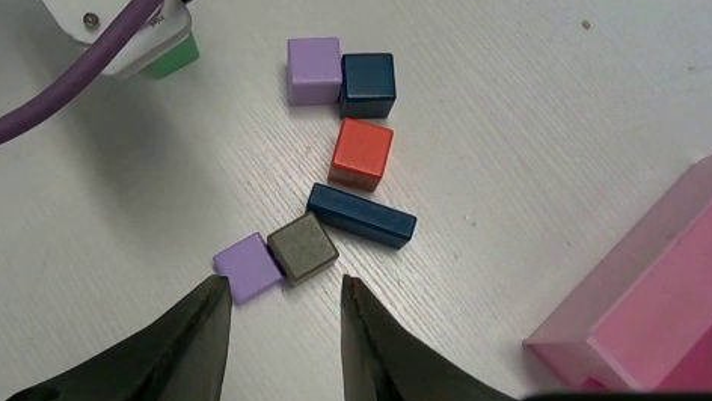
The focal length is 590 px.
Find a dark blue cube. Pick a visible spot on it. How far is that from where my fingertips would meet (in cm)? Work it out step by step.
Where the fingertips would meet: at (284, 291), depth ~ 14.9 cm
Dark blue cube: at (367, 97), depth ~ 33.6 cm
Forward = object depth - fingertip depth = 33.6 - 14.9 = 18.7 cm
Right of the fingertips ~ 3.9 cm
Down from the fingertips ~ -9.0 cm
Distance = sqrt(forward**2 + right**2 + down**2) = sqrt(18.7**2 + 3.9**2 + (-9.0)**2) = 21.1 cm
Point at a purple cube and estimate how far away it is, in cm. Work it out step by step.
Location: (314, 62)
Edge pixels: (315, 38), (315, 104)
Size in the image = 104 - 38 = 66 px
Real size ~ 3.8 cm
Depth = focal length * real size / size in the image = 590 * 3.8 / 66 = 34.0 cm
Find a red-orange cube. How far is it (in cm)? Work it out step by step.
Location: (361, 156)
Edge pixels: (353, 185), (369, 124)
Size in the image = sqrt((369 - 353)**2 + (185 - 124)**2) = 63 px
Real size ~ 3.6 cm
Depth = focal length * real size / size in the image = 590 * 3.6 / 63 = 33.7 cm
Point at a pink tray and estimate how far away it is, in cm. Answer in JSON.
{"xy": [687, 306], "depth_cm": 34.6}
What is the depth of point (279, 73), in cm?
36.9
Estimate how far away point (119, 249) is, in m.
0.34
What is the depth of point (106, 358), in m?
0.09
